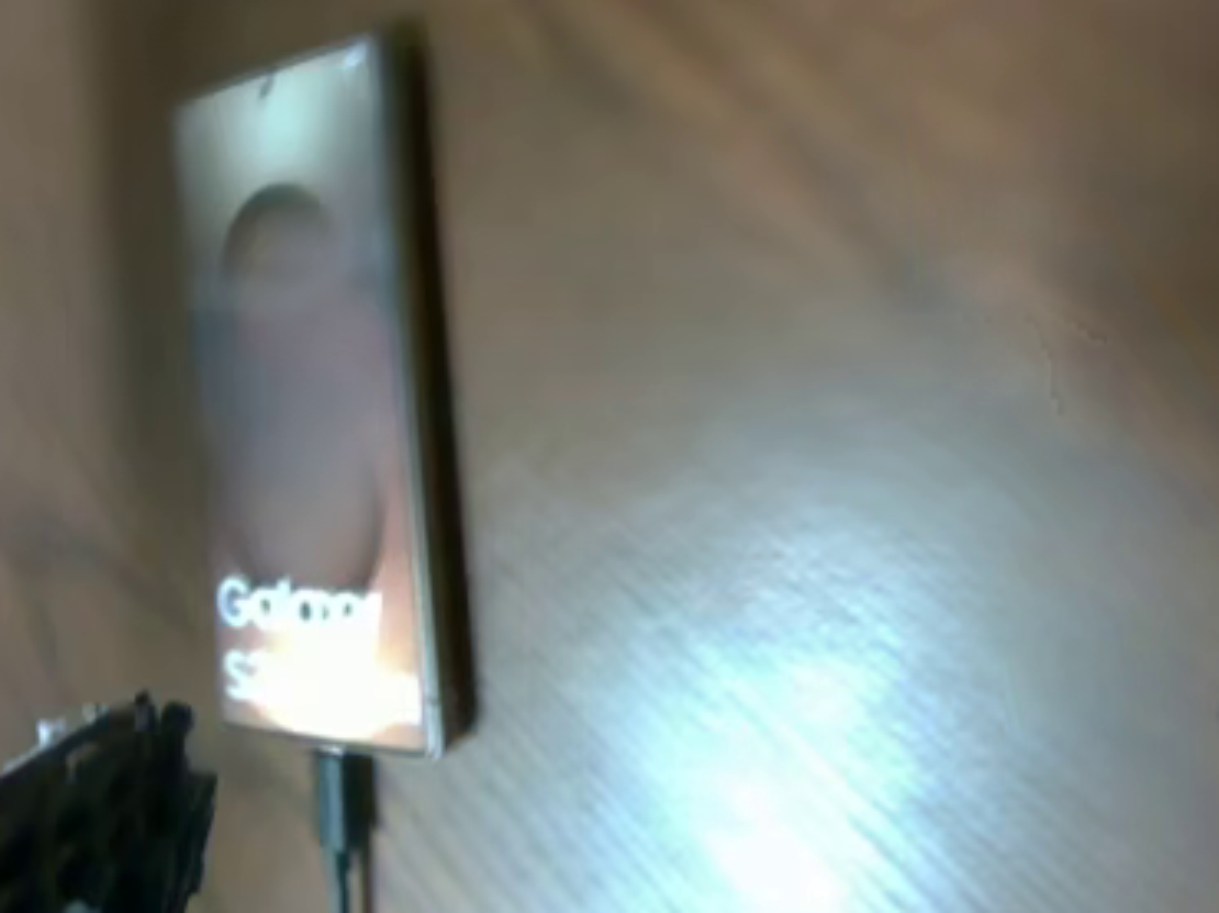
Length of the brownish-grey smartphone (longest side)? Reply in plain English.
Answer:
Approximately 16.1cm.
